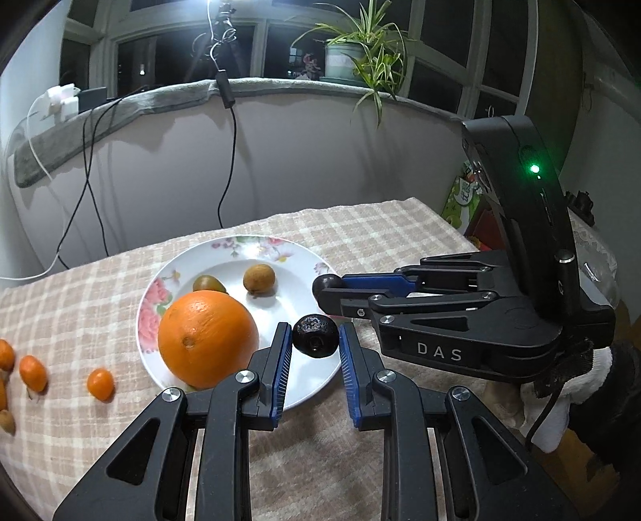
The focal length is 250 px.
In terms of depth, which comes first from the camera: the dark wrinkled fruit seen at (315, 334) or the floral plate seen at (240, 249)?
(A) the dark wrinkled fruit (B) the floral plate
A
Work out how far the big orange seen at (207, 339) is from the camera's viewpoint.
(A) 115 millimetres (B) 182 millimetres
A
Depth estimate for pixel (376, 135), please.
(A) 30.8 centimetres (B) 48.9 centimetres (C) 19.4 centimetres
B
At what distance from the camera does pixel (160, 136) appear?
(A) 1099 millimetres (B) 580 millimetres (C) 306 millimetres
C
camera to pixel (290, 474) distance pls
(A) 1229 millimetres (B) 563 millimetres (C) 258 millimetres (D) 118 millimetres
D
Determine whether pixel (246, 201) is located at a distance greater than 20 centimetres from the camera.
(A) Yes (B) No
A
